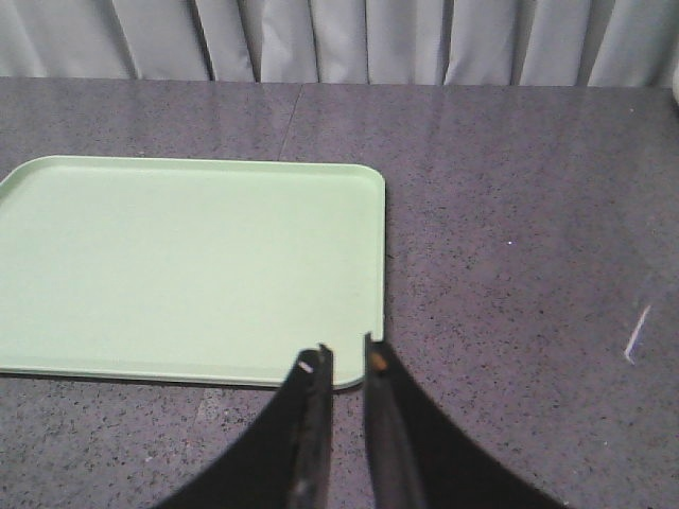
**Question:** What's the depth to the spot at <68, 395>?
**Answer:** 34.8cm

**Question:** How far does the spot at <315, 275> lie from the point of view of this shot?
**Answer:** 42.2cm

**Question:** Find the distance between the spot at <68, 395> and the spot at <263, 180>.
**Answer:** 26.2cm

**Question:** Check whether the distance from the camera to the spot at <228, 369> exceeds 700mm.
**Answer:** no

